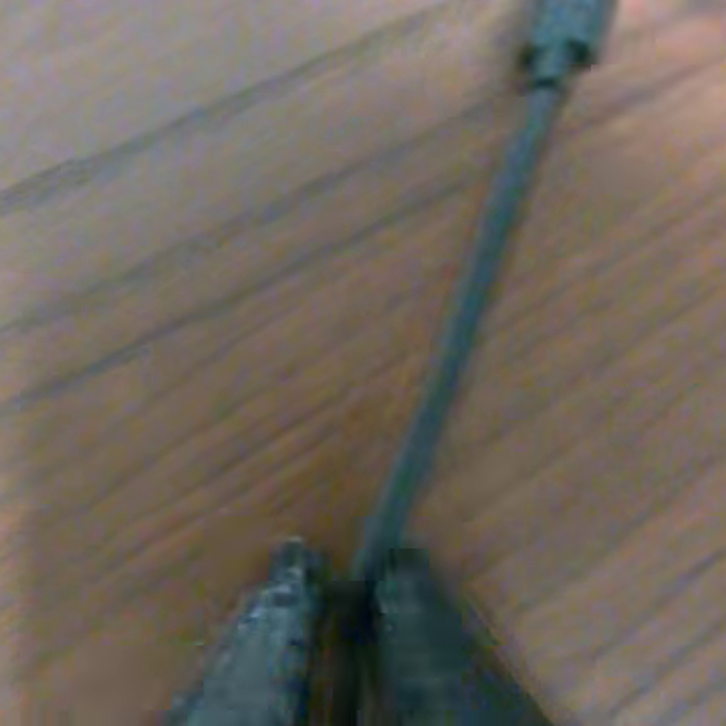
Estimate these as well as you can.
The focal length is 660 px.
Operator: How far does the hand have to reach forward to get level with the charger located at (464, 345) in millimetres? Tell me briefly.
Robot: 18 mm forward.
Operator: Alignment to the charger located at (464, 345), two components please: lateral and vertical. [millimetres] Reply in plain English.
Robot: Needs 21 mm to the right and 32 mm up to point at the charger located at (464, 345).
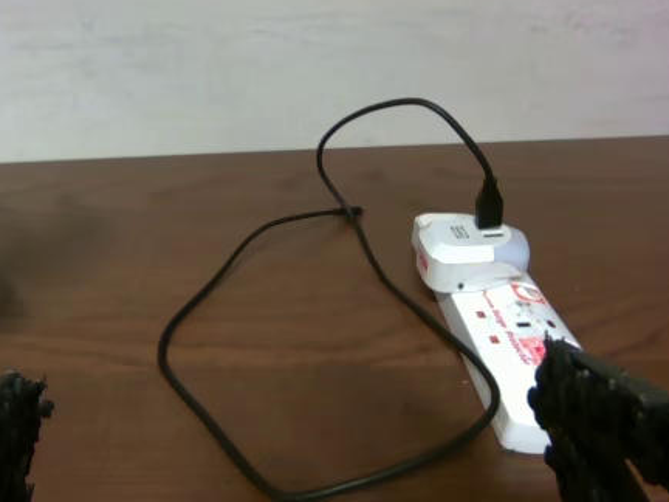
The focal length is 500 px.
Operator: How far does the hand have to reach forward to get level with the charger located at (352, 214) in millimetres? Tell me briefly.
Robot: 362 mm forward.
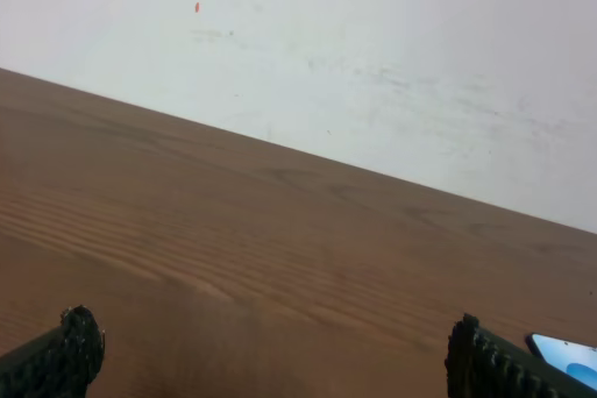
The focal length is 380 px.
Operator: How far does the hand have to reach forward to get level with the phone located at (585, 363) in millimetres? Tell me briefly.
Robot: 180 mm forward.
